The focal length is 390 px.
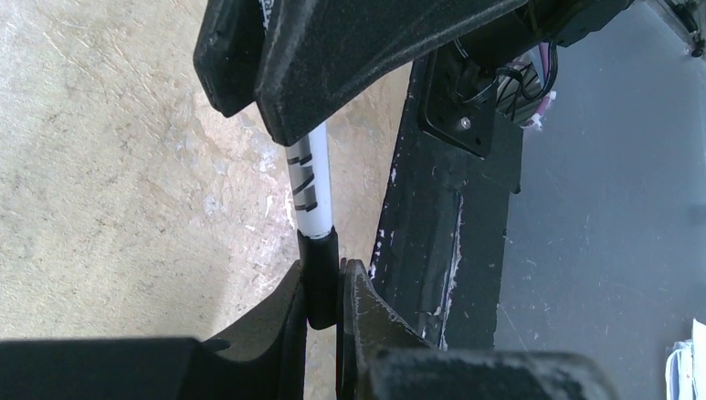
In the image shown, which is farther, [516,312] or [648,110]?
[648,110]

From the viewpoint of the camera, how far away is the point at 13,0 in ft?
0.59

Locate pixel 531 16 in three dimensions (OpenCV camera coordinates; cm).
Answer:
(12.1, -12.5, 26.6)

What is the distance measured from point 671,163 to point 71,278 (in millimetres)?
637

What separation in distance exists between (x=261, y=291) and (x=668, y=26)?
72.9 cm

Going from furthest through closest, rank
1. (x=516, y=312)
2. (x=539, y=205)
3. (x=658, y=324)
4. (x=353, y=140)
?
(x=658, y=324) > (x=539, y=205) > (x=516, y=312) > (x=353, y=140)

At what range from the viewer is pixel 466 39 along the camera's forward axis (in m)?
0.31

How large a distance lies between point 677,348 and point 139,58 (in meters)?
0.55

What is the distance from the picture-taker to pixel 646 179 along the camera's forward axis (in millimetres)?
458

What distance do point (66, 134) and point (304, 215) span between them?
5.96 inches

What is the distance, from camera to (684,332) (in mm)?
427

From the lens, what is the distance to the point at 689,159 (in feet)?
1.77

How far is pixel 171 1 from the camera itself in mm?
218

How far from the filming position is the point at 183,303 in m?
0.19

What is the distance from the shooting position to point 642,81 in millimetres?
510

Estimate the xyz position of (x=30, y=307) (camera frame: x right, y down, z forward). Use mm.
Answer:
(-135, 45, 162)

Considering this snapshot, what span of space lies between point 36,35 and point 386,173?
0.668ft

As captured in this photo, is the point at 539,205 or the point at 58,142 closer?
the point at 58,142

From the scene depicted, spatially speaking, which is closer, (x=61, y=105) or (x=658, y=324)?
(x=61, y=105)

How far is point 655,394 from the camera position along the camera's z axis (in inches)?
14.71

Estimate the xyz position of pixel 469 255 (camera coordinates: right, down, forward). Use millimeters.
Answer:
(86, 41, 288)

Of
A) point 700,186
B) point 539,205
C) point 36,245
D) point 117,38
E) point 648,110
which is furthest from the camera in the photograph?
point 700,186

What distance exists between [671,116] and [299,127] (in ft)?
2.15
